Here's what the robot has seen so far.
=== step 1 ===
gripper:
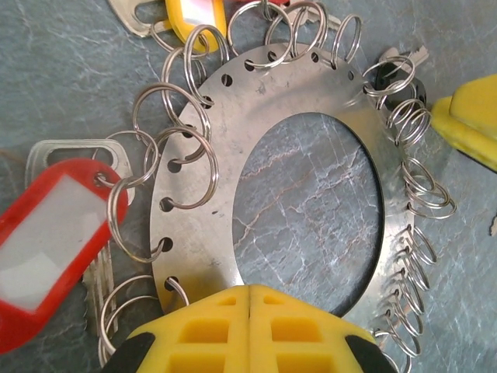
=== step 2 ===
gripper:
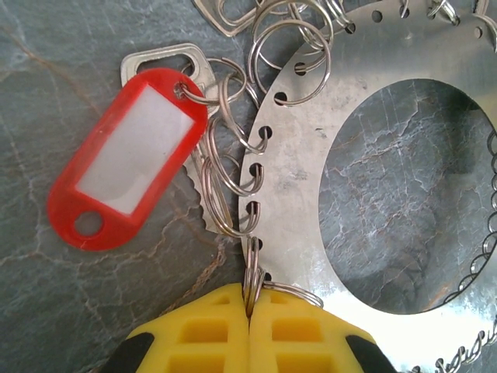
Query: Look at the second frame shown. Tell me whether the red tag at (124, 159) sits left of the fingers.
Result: Yes
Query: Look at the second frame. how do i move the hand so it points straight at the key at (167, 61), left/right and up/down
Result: Left by 22 millimetres, then up by 67 millimetres
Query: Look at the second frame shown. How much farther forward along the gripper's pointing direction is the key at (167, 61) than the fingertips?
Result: 17 millimetres
